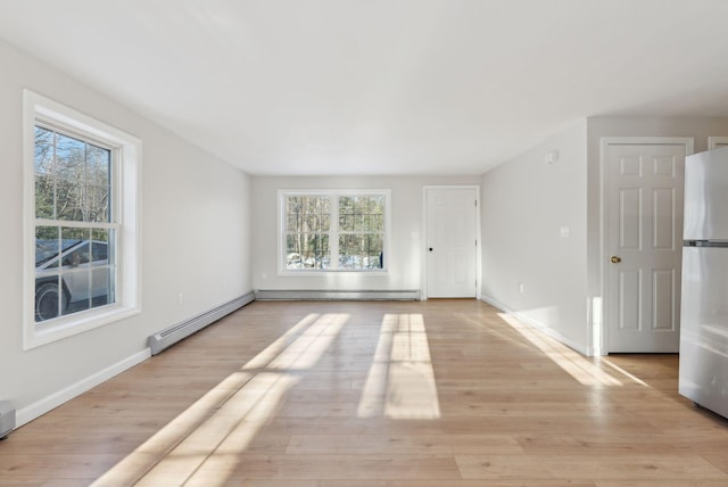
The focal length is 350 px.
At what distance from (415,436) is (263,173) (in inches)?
205

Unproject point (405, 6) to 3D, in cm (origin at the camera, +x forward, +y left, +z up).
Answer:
(177, -21, 119)

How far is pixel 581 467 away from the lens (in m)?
1.78

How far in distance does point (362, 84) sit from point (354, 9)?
858 millimetres

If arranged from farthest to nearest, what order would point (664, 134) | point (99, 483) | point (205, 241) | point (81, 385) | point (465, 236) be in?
1. point (465, 236)
2. point (205, 241)
3. point (664, 134)
4. point (81, 385)
5. point (99, 483)

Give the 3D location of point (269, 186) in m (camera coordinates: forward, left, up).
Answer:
(6.48, 1.75, 1.06)

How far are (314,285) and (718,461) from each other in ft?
17.8

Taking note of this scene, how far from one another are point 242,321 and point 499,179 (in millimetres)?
4440

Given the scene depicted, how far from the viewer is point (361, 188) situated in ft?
21.2

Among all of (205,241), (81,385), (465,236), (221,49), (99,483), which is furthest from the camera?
(465,236)

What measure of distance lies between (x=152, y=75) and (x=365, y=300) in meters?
4.72

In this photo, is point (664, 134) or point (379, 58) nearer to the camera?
point (379, 58)

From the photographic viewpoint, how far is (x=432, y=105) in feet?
10.1

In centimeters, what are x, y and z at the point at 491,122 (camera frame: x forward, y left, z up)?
(354, -129, 122)

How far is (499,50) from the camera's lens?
2.17 metres

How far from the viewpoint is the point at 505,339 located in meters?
3.97

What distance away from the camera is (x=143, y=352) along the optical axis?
3.34 metres

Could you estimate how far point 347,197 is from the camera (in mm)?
6562

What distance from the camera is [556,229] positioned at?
398 centimetres

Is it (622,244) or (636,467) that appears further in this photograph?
(622,244)

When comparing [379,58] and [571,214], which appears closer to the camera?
[379,58]

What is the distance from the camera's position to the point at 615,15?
1.85 meters

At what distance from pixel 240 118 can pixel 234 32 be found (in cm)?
150
